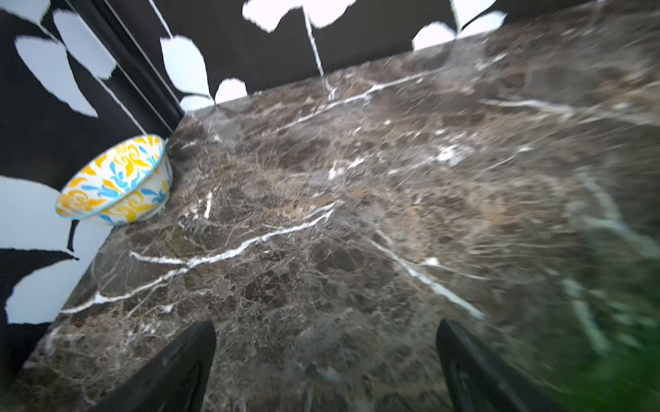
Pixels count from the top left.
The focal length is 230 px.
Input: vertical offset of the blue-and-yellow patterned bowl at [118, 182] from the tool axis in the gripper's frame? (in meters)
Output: It's 0.028 m down.
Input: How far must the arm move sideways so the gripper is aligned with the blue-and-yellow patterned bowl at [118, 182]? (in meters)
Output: It comes to 0.273 m to the left.
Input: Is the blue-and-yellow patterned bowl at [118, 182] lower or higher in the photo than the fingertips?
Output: The blue-and-yellow patterned bowl at [118, 182] is higher in the photo.
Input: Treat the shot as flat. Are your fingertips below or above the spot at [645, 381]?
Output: In the shot, the fingertips are above the spot at [645, 381].
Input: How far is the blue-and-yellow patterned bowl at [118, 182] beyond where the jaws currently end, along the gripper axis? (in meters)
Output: Around 0.219 m forward.
